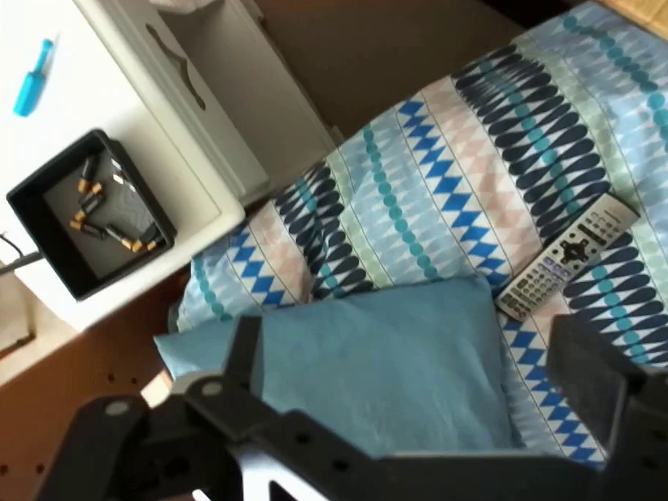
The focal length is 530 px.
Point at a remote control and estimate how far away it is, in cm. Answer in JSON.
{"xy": [574, 251], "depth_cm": 63.1}
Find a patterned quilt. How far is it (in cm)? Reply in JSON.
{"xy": [584, 113], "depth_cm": 65.2}
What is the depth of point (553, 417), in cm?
69.8
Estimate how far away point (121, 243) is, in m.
0.770
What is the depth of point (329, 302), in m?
0.713
